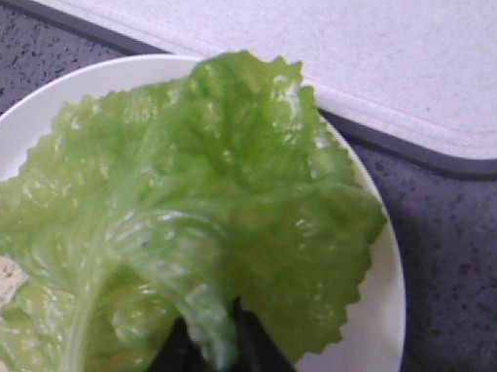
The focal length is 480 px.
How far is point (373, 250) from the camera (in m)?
0.15
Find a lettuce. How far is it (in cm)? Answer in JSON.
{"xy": [173, 198], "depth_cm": 12.3}
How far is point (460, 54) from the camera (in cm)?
17.7
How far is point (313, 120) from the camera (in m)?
0.15
